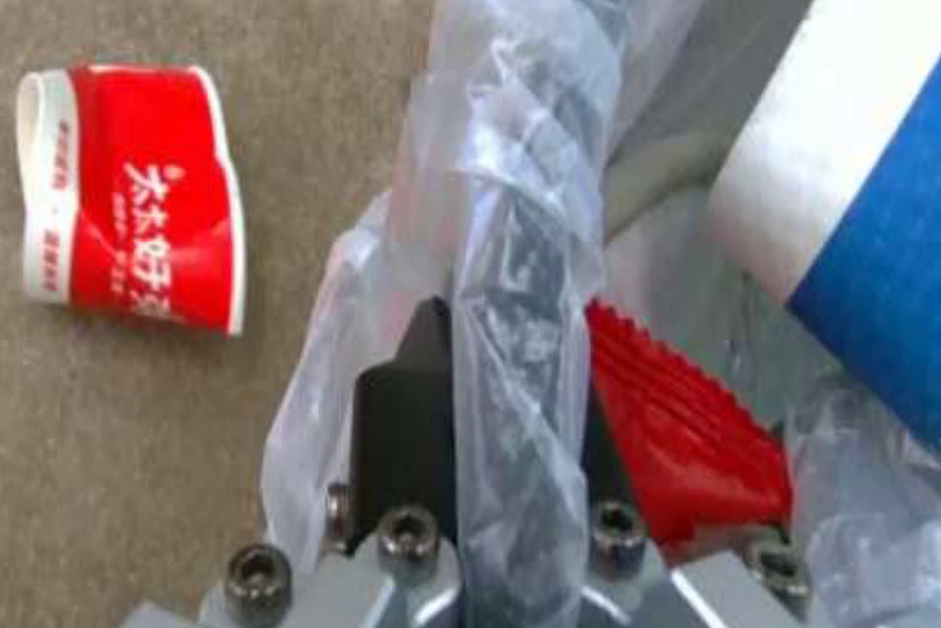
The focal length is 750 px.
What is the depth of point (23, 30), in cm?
47.7
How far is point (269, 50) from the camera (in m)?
0.51
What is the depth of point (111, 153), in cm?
37.7
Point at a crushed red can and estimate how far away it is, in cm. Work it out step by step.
Location: (133, 231)
Edges: (26, 206), (239, 197)
Size in pixels = sqrt((239 - 26)**2 + (206 - 197)**2) = 213 px
Physical size ~ 10.1 cm
Distance = focal length * physical size / size in pixels = 750 * 10.1 / 213 = 35.6 cm
